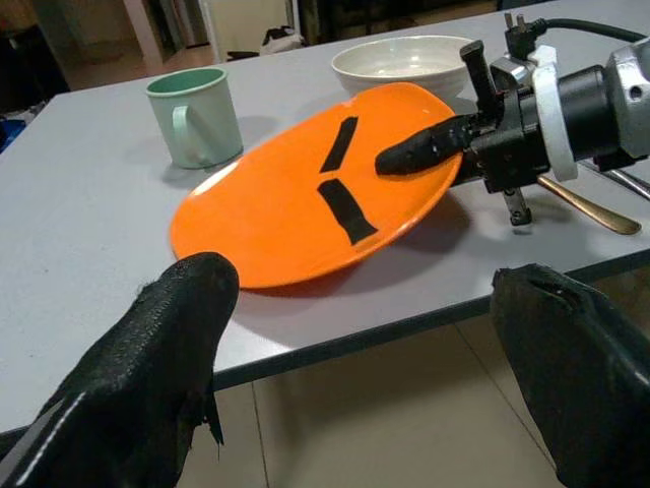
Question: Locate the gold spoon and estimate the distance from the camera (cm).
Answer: column 589, row 206, 29.6 centimetres

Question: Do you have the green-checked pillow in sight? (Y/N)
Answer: N

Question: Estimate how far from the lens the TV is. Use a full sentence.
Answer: I can't spot any TV.

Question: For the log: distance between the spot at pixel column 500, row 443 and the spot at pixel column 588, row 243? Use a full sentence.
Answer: The distance from the spot at pixel column 500, row 443 to the spot at pixel column 588, row 243 is 70.4 centimetres.

